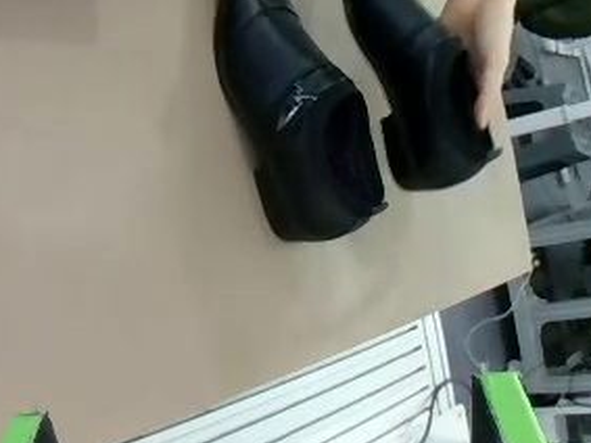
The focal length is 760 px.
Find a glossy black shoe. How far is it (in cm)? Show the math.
Pixel: (301, 111)
Endpoints: (235, 113), (346, 75)
Span in the image = √((346 - 235)² + (113 - 75)²) = 117 px
True span ≈ 10.2 cm
Depth = focal length · true span / span in the image = 760 · 10.2 / 117 = 66.3 cm
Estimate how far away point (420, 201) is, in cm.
85.9
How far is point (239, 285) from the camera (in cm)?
64.1
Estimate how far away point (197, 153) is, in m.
0.631
